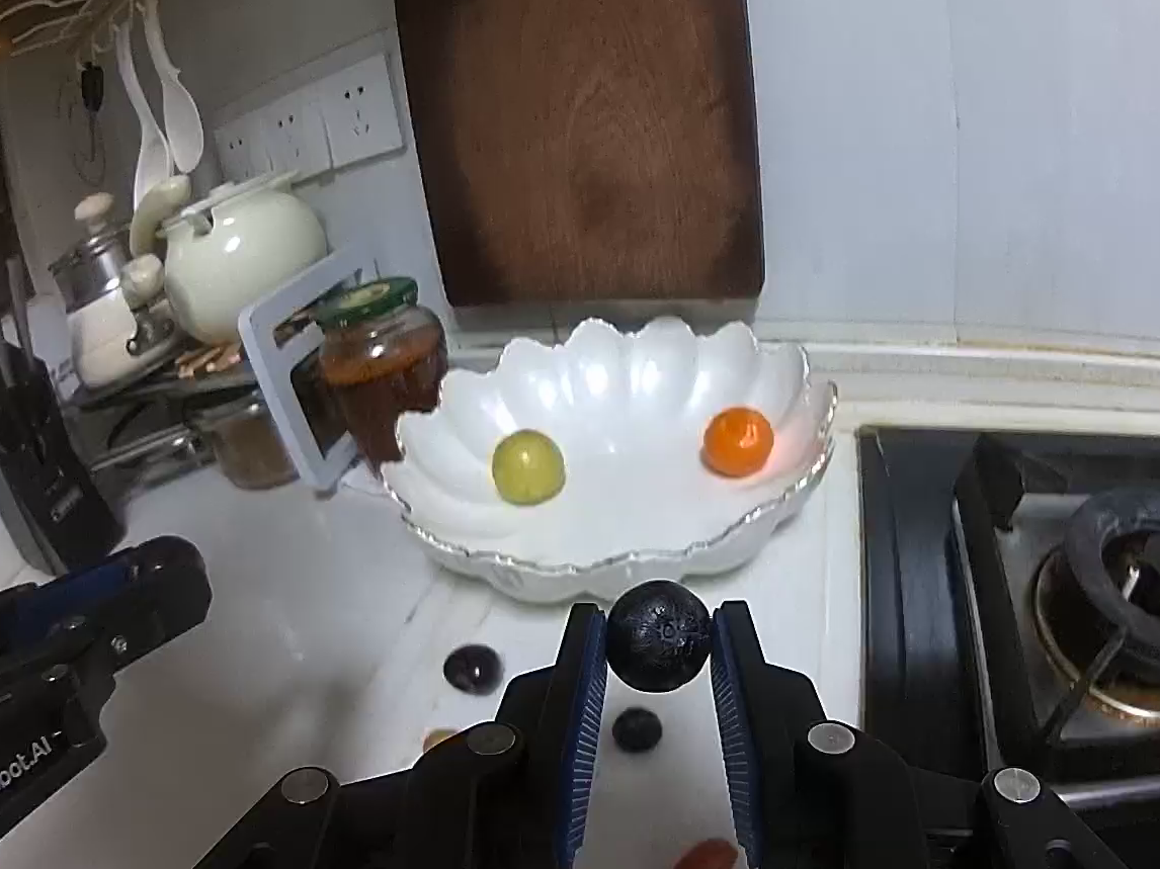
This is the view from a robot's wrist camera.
How far does the dark blue-black fruit @ (658, 634) sit from the gas stove @ (1144, 597)? No need to be exact.
Answer: about 26 cm
Which is the more distant of the reddish fruit @ (701, 867) and the purple fruit @ (472, 668)?
Answer: the purple fruit
I want the one farther from the camera, the gas stove or the yellow-green fruit @ (527, 467).
Answer: the yellow-green fruit
Teleop here, how wide is the yellow-green fruit @ (527, 467) so I can set the jaws? No need to be exact.
Answer: about 5 cm
I'm wondering how far the reddish fruit @ (701, 867) is from the purple fruit @ (472, 668). No need to be exact.
Answer: about 15 cm
From this photo, how wide is the orange fruit @ (737, 442)? No need to be exact.
Answer: about 5 cm
